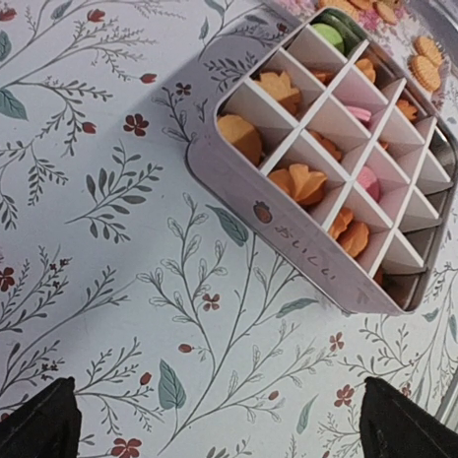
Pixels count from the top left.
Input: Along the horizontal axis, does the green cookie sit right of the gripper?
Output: yes
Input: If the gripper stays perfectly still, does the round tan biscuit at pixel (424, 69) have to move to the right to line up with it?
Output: no
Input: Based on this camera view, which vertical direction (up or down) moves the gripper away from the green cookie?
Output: down
